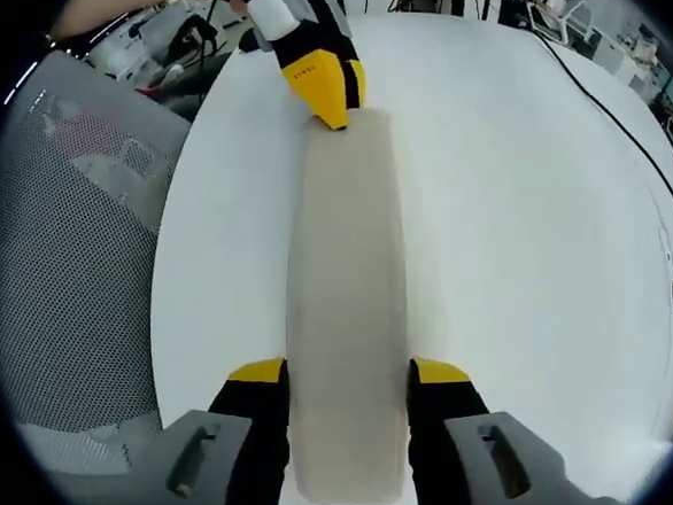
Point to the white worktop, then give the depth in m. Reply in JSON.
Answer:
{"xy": [515, 215], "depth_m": 0.131}

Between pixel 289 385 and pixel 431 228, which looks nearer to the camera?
pixel 289 385

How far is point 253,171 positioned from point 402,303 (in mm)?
152

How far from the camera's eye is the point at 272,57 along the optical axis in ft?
0.824

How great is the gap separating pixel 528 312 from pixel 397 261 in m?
0.095

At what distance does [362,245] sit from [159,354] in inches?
7.49

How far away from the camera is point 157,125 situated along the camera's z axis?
0.650 feet

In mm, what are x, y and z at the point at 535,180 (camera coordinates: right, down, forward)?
(153, -56, 134)

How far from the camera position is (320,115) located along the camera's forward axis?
0.416 feet

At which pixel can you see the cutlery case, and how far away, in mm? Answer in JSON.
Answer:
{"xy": [348, 318], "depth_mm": 106}

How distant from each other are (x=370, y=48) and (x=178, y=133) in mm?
257

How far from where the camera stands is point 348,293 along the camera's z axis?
0.361 ft

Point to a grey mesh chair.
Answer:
[72, 249]

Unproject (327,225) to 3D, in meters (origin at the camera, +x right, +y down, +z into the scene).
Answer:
(-0.004, -0.013, 0.120)

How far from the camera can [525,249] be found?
123 millimetres

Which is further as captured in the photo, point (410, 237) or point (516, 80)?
point (516, 80)

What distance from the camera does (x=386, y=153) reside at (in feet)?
0.432

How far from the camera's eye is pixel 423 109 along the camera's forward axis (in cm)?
17.1

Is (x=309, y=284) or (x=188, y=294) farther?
(x=188, y=294)

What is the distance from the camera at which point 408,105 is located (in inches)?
6.88
